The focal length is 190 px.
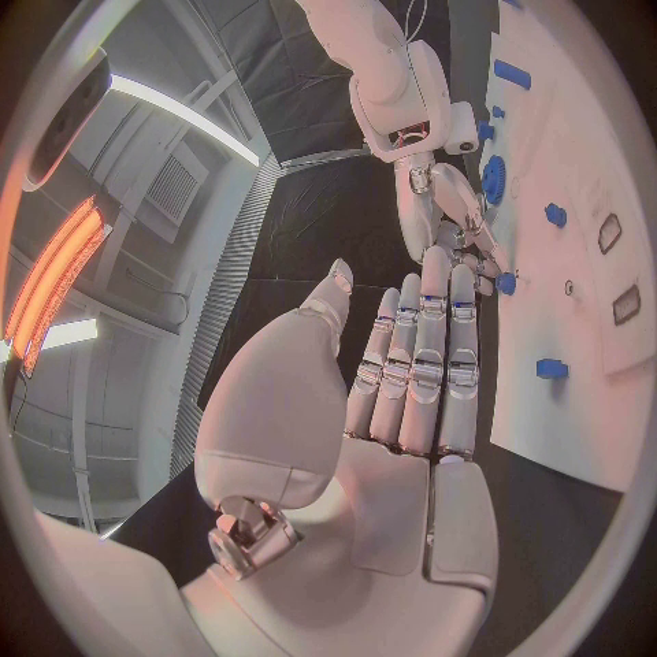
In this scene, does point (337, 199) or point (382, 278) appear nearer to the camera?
point (382, 278)

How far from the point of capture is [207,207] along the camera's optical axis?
1643 millimetres

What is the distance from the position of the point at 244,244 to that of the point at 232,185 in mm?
979

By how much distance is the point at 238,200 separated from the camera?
1.490 meters

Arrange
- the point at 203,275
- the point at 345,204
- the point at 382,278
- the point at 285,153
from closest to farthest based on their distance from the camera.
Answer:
the point at 382,278 → the point at 345,204 → the point at 285,153 → the point at 203,275

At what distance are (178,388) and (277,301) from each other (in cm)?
111.3

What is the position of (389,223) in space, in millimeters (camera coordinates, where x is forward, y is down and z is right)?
(786, -408, 273)

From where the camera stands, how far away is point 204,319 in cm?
124.0

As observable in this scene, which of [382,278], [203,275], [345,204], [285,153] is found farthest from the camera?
[203,275]

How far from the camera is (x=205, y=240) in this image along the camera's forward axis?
1.505 metres

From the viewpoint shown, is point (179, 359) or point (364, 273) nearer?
point (364, 273)

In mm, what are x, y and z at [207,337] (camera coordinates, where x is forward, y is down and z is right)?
(1177, 32, -910)

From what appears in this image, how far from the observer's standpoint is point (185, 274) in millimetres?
1463

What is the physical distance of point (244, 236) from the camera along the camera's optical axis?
1.282 meters

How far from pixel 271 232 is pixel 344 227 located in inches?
20.82

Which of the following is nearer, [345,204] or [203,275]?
[345,204]

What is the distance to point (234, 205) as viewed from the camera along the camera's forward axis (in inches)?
58.66

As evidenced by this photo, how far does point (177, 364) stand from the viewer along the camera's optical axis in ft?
4.142

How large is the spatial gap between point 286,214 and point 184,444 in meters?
1.540

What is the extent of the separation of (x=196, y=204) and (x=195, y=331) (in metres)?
1.305

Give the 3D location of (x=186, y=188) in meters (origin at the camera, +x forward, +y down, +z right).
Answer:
(1.431, -1.273, -1.595)

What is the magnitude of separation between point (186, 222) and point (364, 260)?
204.5 centimetres

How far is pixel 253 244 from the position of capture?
119.9cm
